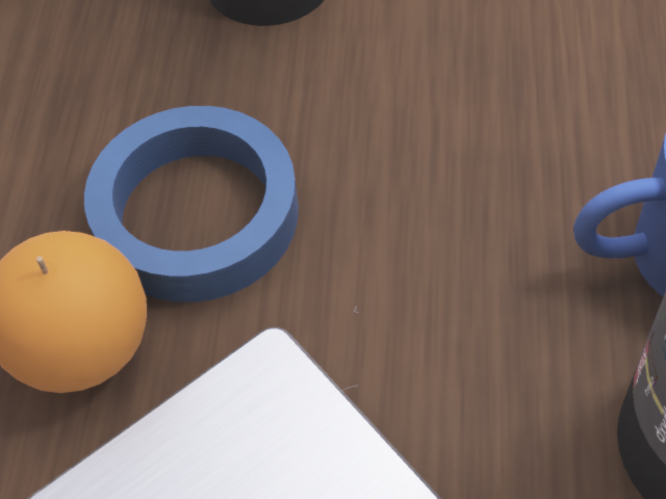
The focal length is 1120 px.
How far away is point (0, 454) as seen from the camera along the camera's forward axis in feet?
1.64

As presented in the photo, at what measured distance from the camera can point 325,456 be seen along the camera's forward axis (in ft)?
1.57

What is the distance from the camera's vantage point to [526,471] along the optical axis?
0.48 metres

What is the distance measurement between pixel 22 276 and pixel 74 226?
9.7 centimetres

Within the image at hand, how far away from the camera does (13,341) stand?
1.542ft

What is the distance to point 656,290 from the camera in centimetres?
53.1

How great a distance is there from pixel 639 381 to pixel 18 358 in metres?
0.26

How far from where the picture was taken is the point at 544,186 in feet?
1.86

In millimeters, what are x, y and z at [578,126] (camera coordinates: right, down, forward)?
(129, -65, 588)

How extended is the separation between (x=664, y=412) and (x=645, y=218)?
0.405ft

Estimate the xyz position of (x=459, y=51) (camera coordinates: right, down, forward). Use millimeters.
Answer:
(70, -110, 621)

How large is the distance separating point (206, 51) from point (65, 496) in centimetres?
27.0

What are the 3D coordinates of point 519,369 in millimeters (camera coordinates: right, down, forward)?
(85, 55, 512)

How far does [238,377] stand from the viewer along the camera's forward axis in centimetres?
50.3

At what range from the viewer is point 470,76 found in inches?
24.04

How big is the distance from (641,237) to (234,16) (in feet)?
0.87

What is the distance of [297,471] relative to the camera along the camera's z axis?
0.48 m

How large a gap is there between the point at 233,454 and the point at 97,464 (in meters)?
0.06
